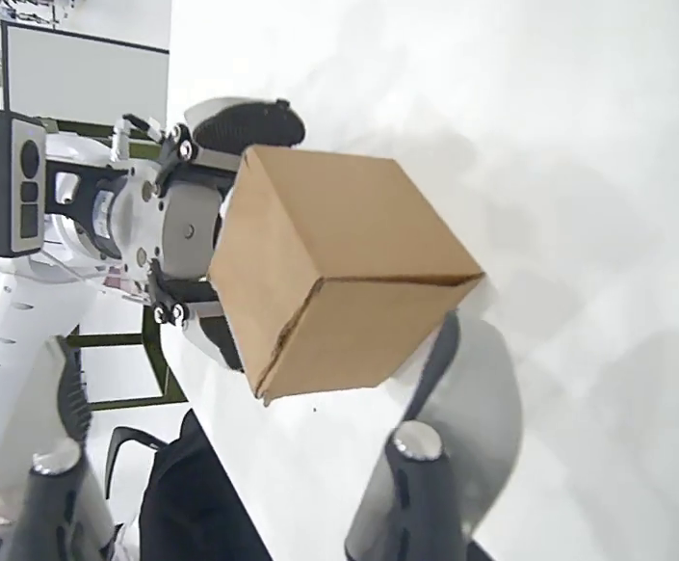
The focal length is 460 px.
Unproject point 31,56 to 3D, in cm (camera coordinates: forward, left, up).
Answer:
(125.9, 92.0, 69.1)

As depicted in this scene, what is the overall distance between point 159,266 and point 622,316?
0.216 metres

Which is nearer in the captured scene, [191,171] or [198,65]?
[191,171]

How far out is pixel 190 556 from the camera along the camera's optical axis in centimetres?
62.5

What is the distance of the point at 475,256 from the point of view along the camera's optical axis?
21.2cm

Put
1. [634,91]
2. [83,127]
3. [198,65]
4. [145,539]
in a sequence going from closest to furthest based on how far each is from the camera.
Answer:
[634,91] → [198,65] → [145,539] → [83,127]

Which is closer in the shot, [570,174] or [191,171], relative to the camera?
[570,174]

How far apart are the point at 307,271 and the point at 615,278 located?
0.102 meters

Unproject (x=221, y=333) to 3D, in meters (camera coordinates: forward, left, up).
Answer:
(0.243, 0.065, -0.027)

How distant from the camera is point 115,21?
289.1cm

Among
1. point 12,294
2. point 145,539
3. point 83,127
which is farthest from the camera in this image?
point 83,127

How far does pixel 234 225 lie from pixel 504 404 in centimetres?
15.4

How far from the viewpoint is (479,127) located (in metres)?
0.210

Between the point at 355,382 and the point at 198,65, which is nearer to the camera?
the point at 355,382

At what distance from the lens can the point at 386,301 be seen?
0.619 feet

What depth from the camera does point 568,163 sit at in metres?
0.178

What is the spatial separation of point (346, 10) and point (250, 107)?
11.6 centimetres

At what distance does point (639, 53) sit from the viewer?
0.158 m

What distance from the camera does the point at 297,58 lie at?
1.062 ft

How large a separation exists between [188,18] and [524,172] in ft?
1.424

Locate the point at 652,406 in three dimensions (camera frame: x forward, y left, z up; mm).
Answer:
(154, -98, -39)

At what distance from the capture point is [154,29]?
221.0 centimetres
